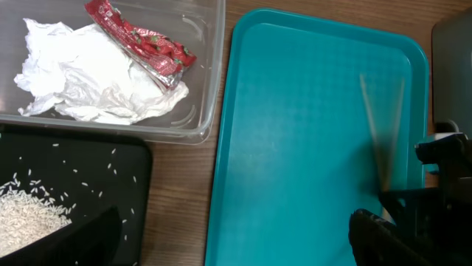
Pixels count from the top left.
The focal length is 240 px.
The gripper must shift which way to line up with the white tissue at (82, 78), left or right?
left
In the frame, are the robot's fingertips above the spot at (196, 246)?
Yes
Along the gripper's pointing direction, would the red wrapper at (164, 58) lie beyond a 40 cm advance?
No
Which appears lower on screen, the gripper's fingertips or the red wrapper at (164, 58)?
The gripper's fingertips
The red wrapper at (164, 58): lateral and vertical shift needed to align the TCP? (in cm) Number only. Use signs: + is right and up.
-8.5, +2.8
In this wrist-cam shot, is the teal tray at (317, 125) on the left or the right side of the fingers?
right
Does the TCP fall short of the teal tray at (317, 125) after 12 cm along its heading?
Yes
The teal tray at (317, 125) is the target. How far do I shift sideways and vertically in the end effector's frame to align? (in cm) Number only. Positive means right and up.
+11.7, -6.9
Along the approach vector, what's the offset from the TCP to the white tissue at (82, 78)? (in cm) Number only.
20.7
